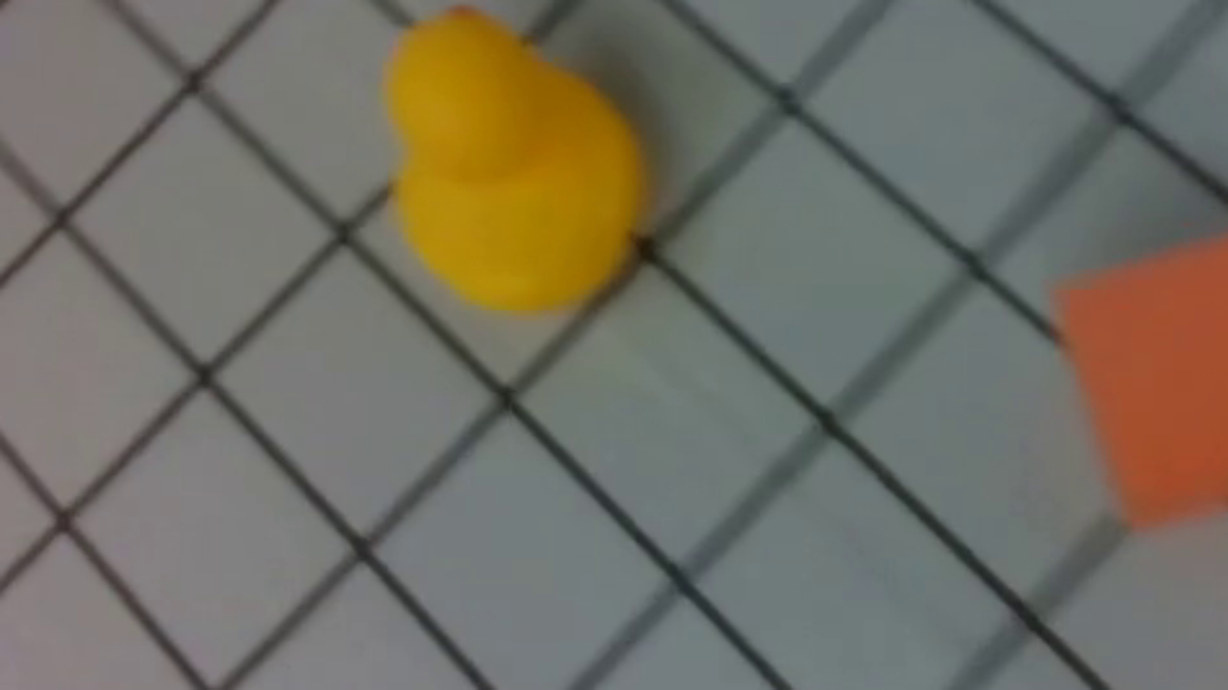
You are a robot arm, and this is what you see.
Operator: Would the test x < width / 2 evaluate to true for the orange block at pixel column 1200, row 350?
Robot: No
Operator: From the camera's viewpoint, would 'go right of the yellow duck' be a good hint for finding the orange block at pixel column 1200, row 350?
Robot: Yes
